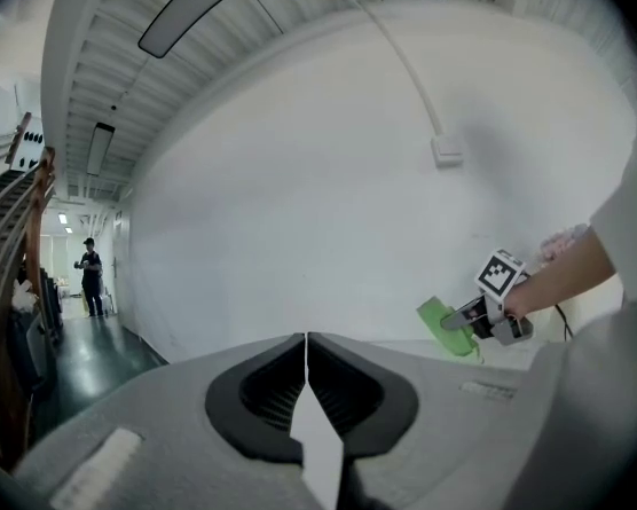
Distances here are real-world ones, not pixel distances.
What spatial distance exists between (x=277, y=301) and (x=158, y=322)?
1481 millimetres

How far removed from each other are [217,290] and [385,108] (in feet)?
3.628

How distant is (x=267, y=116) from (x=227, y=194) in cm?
43.7

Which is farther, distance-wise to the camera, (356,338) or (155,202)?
(155,202)

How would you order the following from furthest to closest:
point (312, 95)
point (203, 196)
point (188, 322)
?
point (188, 322)
point (203, 196)
point (312, 95)

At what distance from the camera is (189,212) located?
0.909 m

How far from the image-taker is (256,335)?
2.375 ft

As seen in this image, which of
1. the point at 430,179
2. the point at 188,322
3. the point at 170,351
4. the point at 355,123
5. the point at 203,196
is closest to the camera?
the point at 430,179

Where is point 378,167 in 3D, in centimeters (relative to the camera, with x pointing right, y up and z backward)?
(20.0, 28.4, -51.9)

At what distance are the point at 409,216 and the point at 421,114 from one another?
375 millimetres

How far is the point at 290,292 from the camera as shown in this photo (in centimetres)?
65.0

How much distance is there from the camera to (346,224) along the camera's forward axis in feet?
1.853

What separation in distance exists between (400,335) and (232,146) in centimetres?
113.6

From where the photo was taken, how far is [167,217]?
3.400ft

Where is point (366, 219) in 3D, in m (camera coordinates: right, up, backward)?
(0.153, 0.113, -0.541)

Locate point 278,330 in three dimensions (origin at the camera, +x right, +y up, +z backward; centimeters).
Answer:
(-16.0, -31.4, -67.4)

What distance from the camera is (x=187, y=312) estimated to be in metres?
0.951

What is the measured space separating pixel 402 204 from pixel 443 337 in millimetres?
381

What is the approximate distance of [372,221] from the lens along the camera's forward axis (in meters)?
0.534

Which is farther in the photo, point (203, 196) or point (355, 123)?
point (203, 196)

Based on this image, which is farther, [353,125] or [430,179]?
[353,125]

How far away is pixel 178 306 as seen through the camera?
1.001 metres

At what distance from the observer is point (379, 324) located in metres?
0.530
